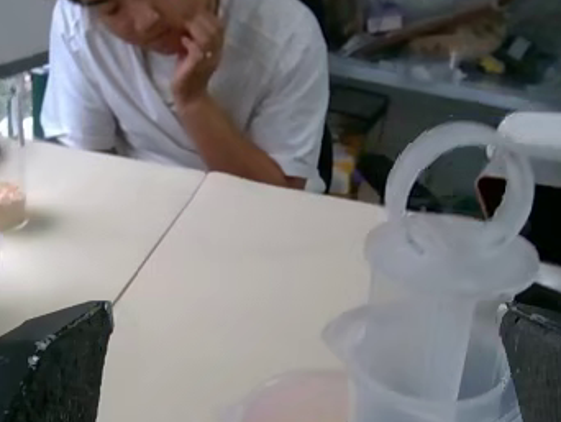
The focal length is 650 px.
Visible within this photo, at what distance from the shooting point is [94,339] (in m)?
0.091

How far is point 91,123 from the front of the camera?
41.11 inches

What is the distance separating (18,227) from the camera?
1.918 ft

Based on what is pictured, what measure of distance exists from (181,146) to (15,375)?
1.012 metres

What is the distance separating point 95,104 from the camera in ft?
3.403

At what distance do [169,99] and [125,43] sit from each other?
10.7 cm

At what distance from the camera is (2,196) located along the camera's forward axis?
567 mm

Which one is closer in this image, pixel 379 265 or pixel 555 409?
pixel 555 409

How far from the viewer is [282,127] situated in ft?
3.379

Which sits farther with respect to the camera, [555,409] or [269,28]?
[269,28]

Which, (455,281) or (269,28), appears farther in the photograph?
(269,28)

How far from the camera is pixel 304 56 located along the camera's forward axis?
100.8 cm

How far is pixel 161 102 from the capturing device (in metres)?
1.038

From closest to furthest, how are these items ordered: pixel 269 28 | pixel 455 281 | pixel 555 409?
1. pixel 555 409
2. pixel 455 281
3. pixel 269 28

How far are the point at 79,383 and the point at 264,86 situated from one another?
95.1 centimetres

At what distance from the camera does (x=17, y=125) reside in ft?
1.846

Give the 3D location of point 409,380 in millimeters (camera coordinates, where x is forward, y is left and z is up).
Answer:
(138, -28, -36)

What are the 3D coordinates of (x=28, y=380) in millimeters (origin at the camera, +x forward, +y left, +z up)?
(68, 28, -19)

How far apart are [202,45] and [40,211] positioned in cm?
38.2

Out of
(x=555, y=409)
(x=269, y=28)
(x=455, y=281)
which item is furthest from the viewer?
(x=269, y=28)

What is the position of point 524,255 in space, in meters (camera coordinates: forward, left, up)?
(0.148, -0.055, -0.010)

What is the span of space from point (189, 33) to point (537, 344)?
87.3 centimetres

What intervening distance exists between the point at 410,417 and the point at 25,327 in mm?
87
